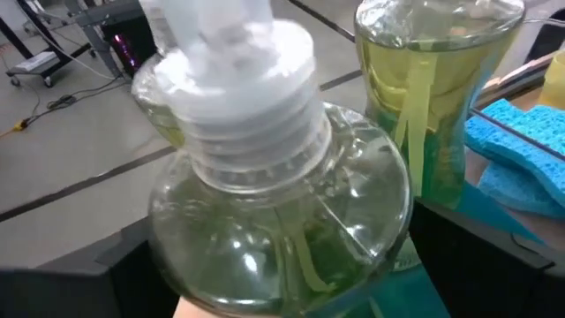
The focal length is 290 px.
### What left-right and up-down translation of the end effector aligns it with the bottle near (281, 199), leaving depth alone?
1.1 cm to the left, then 2.1 cm up.

